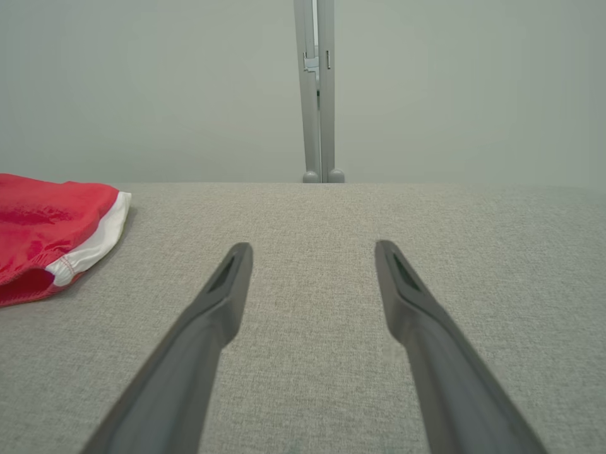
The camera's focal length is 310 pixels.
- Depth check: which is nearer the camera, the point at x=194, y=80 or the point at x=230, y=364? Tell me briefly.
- The point at x=230, y=364.
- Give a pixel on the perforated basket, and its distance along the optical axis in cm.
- The camera can't see the perforated basket from here.
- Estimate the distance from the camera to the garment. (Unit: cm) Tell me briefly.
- Depth: 30.8 centimeters.
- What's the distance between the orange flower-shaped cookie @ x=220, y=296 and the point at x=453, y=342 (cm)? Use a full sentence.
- I can't tell, because I don't see any orange flower-shaped cookie.
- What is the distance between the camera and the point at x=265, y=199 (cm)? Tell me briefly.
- The depth is 38.3 centimeters.
